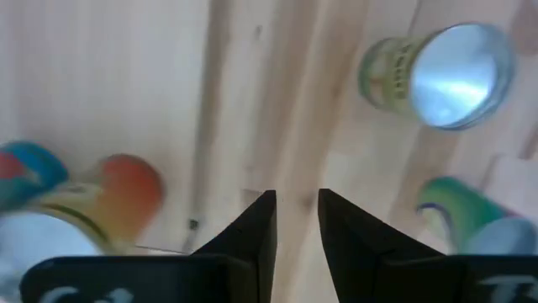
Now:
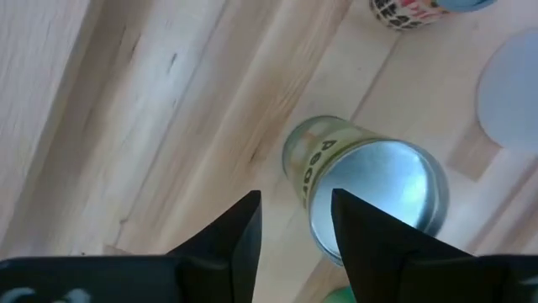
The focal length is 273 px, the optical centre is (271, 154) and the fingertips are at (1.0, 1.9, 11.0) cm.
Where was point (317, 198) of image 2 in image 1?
[417, 83]
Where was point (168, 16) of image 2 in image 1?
out of view
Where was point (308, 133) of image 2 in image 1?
[381, 52]
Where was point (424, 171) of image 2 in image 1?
[490, 43]
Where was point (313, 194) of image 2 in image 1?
[410, 84]
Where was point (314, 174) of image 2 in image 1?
[405, 70]
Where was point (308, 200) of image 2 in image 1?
[406, 90]
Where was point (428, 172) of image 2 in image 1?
[494, 43]
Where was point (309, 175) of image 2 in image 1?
[400, 73]
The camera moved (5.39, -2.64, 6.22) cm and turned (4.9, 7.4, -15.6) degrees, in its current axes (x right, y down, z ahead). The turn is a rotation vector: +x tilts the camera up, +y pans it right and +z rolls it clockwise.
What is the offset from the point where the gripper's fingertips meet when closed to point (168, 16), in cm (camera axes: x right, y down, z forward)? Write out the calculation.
Match in image 1: out of view, so can't triangulate
Estimated depth ≈ 18.6 cm
Right of the camera = (x - centre x) · depth / focal length = (168 - 271) · 18.6 / 273 = -7.0 cm
Down from the camera = (y - centre y) · depth / focal length = (16 - 154) · 18.6 / 273 = -9.4 cm
Offset = (right, down, depth) - fingertips = (-7.0, -9.4, 18.6) - (1.0, 1.9, 11.0) = (-8.0, -11.3, 7.6) cm
Between the fingers? no
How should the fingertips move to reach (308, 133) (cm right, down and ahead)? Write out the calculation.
Match in image 1: (381, 52)
Lens distortion: small
With the camera's turn undone = (381, 52) rotated by (-4.9, -7.4, 15.6) degrees = (359, 108)
Shift in x = 359 - 308 = 51 px
Pixels from centre = 359 - 271 = 88 px
Depth = (focal length · move right - pixels from centre · move ahead) / shift = (273 · 5.39 - 88 · 6.22) / 51 = (1471.47 - 547.36) / 51 = 924.11 / 51 = 18.1 cm
Right of the camera = (x - centre x) · depth / focal length = (308 - 271) · 18.1 / 273 = 2.5 cm
Down from the camera = (y - centre y) · depth / focal length = (133 - 154) · 18.1 / 273 = -1.4 cm
Offset = (right, down, depth) - fingertips = (2.5, -1.4, 18.1) - (1.0, 1.9, 11.0) = (1.5, -3.3, 7.1) cm
Between the fingers? no
